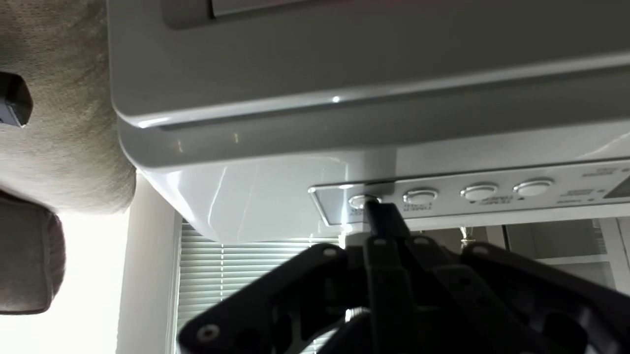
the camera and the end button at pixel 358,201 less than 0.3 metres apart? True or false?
true
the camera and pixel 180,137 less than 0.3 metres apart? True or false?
true
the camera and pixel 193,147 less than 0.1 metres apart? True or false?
false
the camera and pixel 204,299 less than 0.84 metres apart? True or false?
false
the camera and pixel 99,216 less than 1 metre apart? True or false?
true
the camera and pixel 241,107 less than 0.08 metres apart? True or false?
false
